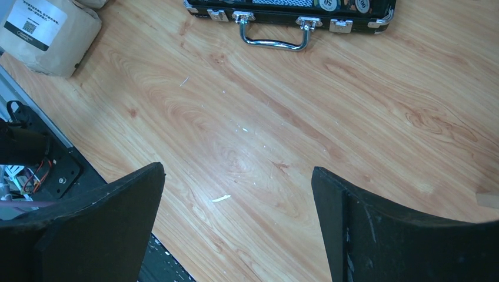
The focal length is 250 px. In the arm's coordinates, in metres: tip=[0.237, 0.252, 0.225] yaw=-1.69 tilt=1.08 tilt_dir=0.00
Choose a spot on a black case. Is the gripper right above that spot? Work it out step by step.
Black case: pixel (340, 16)
Where the gripper would land: (277, 180)
Offset right in the image ≈ 0.092 m
Offset up in the image ≈ 0.209 m
Image right, in the arm's axes = (cos(yaw), sin(yaw)) = (cos(-1.69), sin(-1.69)) = (-0.119, -0.993)
Image up, in the arm's axes = (-sin(yaw), cos(yaw)) = (0.993, -0.119)
Move = offset right × image right + offset up × image up = 0.092 × (-0.119, -0.993) + 0.209 × (0.993, -0.119) = (0.197, -0.116) m
Goal = tip + move = (0.237, 0.252) + (0.197, -0.116) = (0.434, 0.136) m
Length of the move = √(0.197² + (-0.116)²) = 0.229 m
Lined up (within 0.02 m)? 0.229 ≥ 0.02, so no
